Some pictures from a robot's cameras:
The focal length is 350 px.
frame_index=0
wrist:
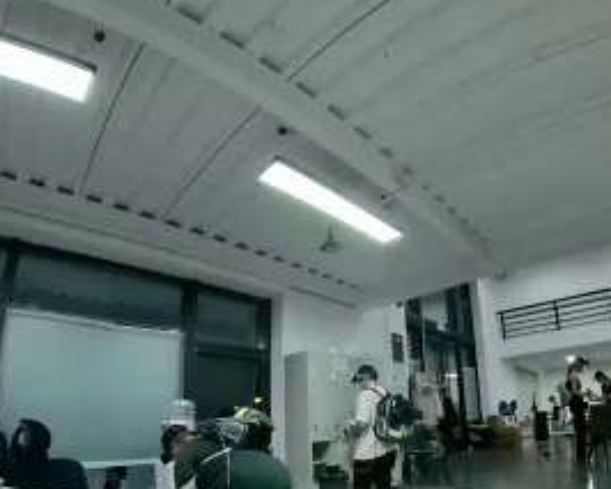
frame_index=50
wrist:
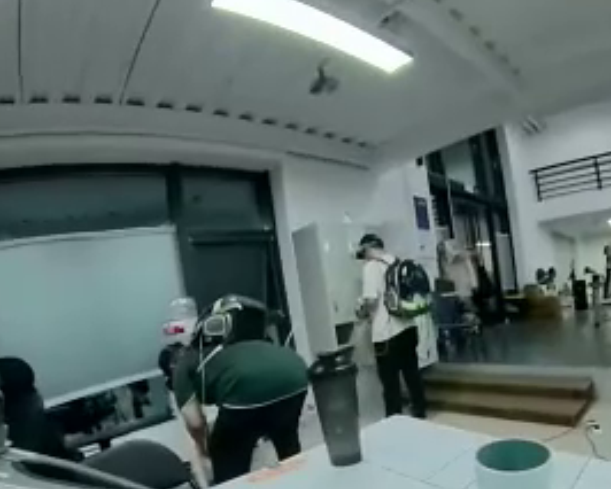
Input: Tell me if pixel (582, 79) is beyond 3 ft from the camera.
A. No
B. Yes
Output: B.
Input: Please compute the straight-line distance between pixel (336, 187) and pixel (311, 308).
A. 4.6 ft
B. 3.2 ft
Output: A.
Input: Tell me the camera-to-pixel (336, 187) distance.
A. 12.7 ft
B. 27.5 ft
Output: A.
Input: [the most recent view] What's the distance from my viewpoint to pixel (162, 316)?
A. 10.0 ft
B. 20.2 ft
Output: A.
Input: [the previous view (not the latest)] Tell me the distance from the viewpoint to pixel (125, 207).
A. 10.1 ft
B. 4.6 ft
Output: A.
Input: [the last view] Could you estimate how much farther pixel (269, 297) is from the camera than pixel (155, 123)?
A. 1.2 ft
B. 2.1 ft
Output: B.
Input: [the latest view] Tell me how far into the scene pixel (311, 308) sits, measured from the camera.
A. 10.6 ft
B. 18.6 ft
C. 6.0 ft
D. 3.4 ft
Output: A.
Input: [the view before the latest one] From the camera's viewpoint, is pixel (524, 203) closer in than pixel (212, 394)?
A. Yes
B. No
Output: A.
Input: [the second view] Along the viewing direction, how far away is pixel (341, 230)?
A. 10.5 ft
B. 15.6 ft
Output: A.
